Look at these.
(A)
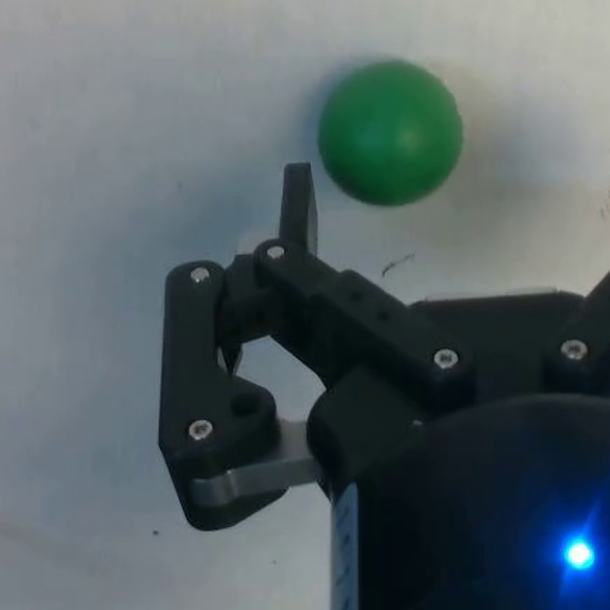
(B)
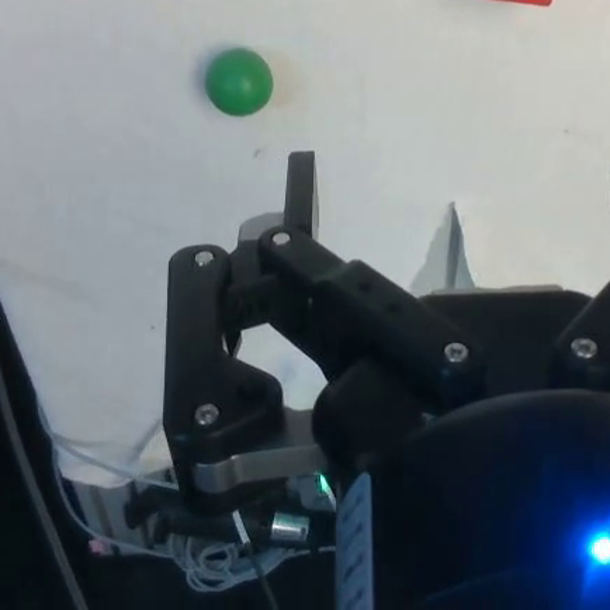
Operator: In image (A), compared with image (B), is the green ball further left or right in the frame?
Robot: Right
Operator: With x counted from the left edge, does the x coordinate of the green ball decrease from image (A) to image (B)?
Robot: Yes
